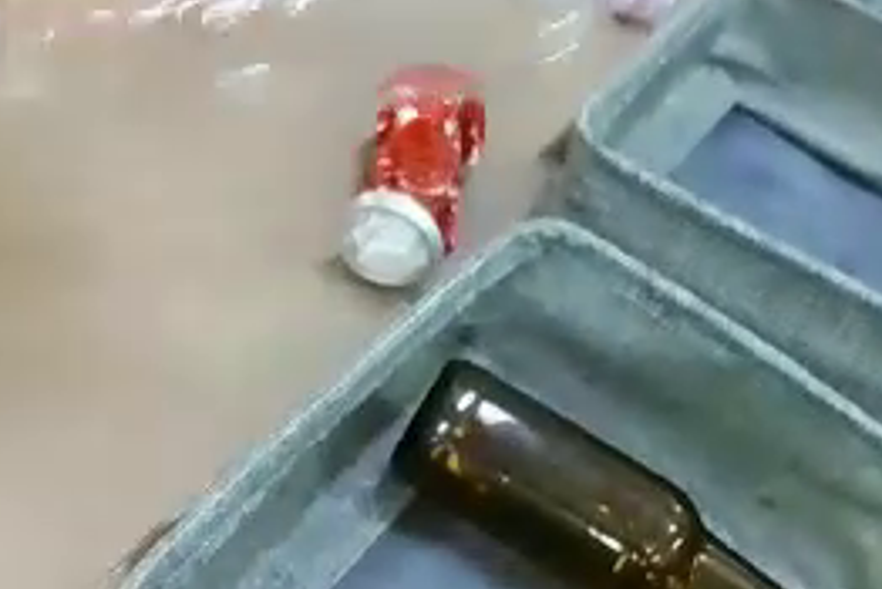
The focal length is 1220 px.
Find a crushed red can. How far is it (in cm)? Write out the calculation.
Pixel: (412, 156)
Opposite edges: (362, 163), (463, 191)
Size in pixels = sqrt((463 - 362)**2 + (191 - 163)**2) = 105 px
Actual size ~ 4.9 cm
Depth = focal length * actual size / size in pixels = 1220 * 4.9 / 105 = 56.9 cm
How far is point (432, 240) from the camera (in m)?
0.536
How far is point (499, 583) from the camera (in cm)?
47.3
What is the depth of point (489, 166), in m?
0.657
